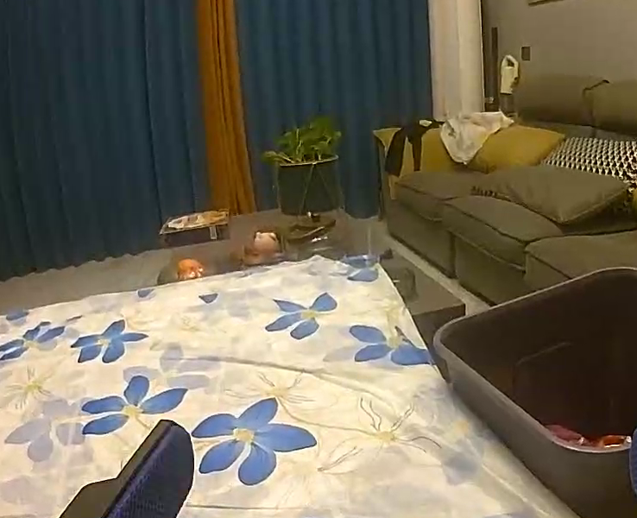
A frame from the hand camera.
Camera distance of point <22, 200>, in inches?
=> 118.4 in
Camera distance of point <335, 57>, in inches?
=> 127.0 in
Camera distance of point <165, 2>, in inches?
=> 114.5 in
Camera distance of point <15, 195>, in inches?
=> 117.4 in
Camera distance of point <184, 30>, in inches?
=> 117.5 in
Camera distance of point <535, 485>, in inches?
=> 11.2 in
